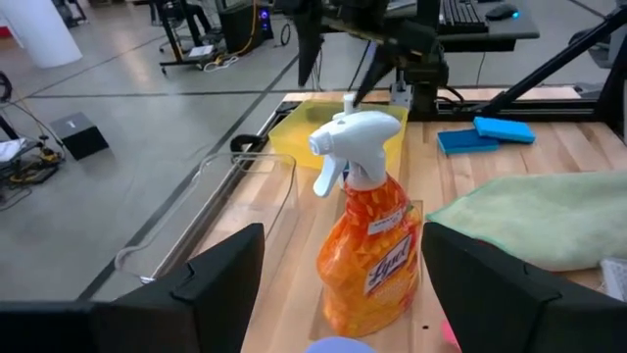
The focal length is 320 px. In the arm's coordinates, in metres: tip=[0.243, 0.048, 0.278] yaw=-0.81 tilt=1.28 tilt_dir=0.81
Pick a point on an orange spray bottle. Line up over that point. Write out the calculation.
Orange spray bottle: pixel (366, 264)
Spot straight below the gripper: below the picture
Offset right in the picture ≈ 0.013 m
Offset up in the picture ≈ 0.120 m
Picture right, in the arm's axes = (cos(yaw), sin(yaw)) = (cos(-0.81), sin(-0.81)) = (0.689, -0.724)
Picture up, in the arm's axes = (-sin(yaw), cos(yaw)) = (0.724, 0.689)
Move = offset right · picture right + offset up · picture up = 0.013 · (0.689, -0.724) + 0.120 · (0.724, 0.689) = (0.096, 0.073) m
Goal = tip + move = (0.243, 0.048) + (0.096, 0.073) = (0.339, 0.121) m
Distance to move = √(0.096² + 0.073²) = 0.121 m
Already lined up (within 0.02 m)? 0.121 ≥ 0.02, so no
